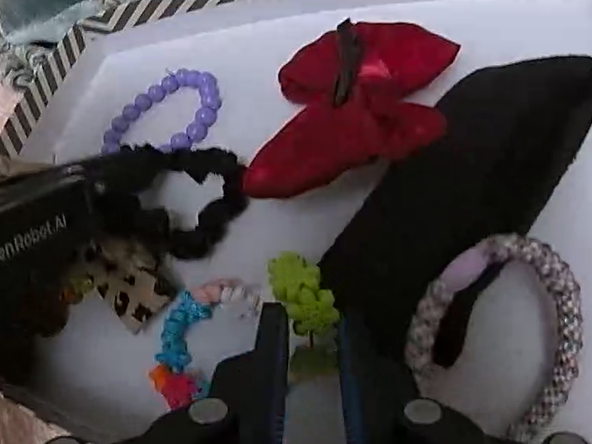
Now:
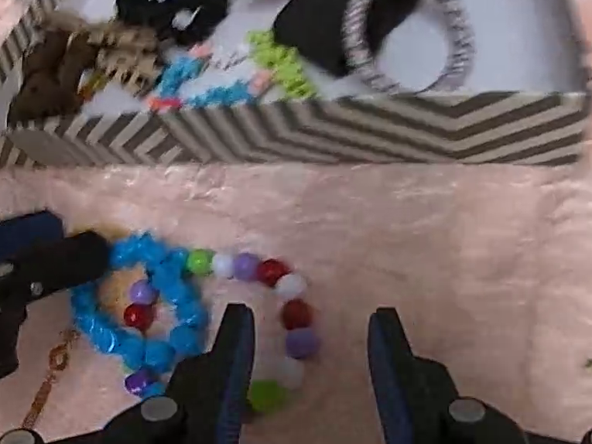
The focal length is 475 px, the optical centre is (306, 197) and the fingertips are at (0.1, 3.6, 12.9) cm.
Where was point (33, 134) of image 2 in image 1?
[20, 393]
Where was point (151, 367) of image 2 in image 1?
out of view
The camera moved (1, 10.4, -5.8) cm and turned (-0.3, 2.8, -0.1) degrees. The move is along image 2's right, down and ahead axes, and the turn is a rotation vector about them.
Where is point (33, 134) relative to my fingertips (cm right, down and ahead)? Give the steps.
Same point in image 1: (20, 393)
Lens distortion: too large to triangulate
Depth ≈ 19.6 cm
Right of the camera ≈ -12.8 cm
Down from the camera ≈ -3.0 cm
Offset = (right, down, depth) − fingertips = (-12.8, -3.0, 19.6) − (0.1, 3.6, 12.9) = (-12.9, -6.6, 6.7) cm
Between the fingers? no
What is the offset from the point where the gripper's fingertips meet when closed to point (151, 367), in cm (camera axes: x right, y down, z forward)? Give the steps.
Same point in image 1: out of view, so can't triangulate
Depth ≈ 13.6 cm
Right of the camera ≈ -4.8 cm
Down from the camera ≈ 5.3 cm
Offset = (right, down, depth) − fingertips = (-4.8, 5.3, 13.6) − (0.1, 3.6, 12.9) = (-4.9, 1.7, 0.7) cm
Between the fingers? no
